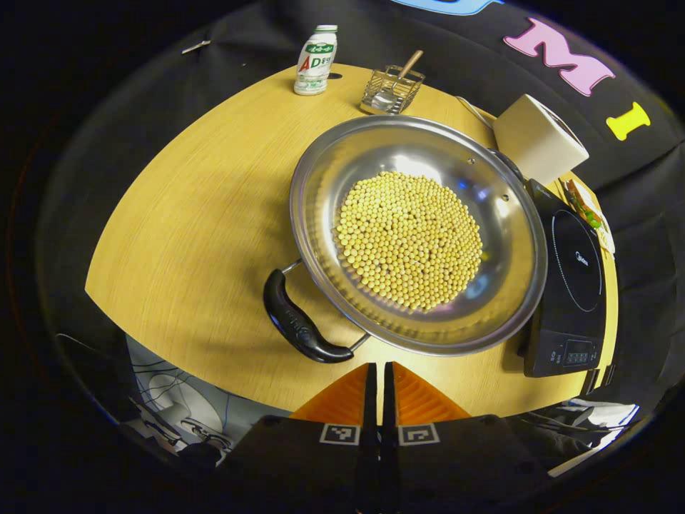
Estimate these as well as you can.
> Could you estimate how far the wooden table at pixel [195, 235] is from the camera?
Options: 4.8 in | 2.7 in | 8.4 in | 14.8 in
8.4 in
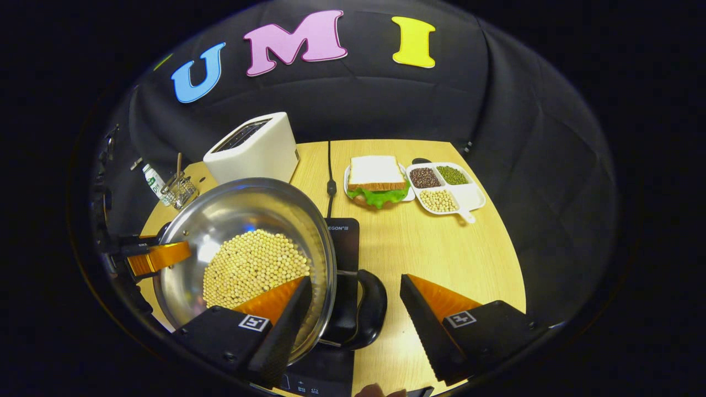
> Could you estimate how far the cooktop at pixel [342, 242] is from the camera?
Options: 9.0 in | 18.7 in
9.0 in
